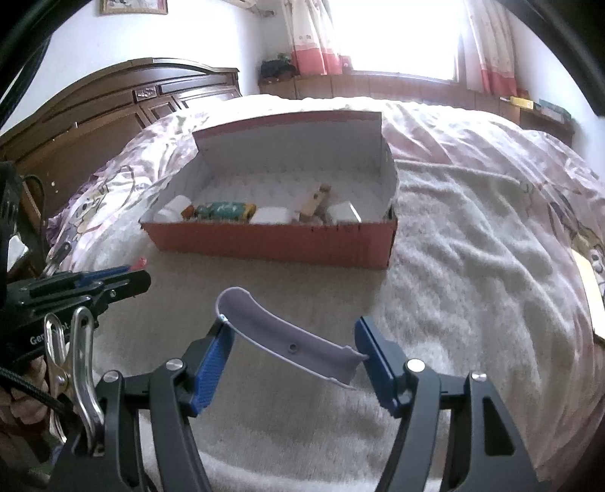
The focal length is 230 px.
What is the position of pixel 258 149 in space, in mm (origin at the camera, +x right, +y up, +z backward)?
(-48, 157, -304)

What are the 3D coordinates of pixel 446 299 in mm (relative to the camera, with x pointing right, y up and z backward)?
(127, -33, -159)

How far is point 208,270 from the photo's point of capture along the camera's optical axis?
22.7 cm

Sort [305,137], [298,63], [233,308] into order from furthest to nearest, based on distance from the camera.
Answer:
1. [298,63]
2. [305,137]
3. [233,308]

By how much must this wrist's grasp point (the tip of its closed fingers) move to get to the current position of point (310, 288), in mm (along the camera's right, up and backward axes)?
(14, 11, -64)

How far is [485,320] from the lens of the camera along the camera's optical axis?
135 millimetres

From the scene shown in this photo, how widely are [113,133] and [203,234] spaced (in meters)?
1.038

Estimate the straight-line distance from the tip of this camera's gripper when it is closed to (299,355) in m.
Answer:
0.025

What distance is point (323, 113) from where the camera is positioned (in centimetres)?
23.9

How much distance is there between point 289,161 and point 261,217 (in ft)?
0.412

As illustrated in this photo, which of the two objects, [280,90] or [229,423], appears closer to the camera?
[229,423]

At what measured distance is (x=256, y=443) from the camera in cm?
11.9

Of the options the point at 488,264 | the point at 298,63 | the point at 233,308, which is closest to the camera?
the point at 233,308

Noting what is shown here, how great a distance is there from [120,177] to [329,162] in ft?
1.792

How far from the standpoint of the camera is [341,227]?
166mm

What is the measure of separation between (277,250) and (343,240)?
60 millimetres

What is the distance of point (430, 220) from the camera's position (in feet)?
0.714

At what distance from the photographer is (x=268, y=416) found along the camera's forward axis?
0.131 m

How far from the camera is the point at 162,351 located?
175 millimetres

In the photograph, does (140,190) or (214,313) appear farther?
(140,190)

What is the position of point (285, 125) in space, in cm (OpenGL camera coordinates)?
(-0.9, 17.4, -26.5)

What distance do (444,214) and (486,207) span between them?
3.40 inches

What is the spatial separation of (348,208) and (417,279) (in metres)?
0.086

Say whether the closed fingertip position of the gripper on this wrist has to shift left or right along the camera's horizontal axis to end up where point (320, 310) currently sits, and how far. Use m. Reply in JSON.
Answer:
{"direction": "right", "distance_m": 0.021}

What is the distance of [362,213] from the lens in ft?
0.777

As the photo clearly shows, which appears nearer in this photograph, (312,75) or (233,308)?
(233,308)

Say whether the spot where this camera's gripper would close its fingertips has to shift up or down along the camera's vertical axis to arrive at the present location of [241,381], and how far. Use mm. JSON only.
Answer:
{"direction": "down", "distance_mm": 54}
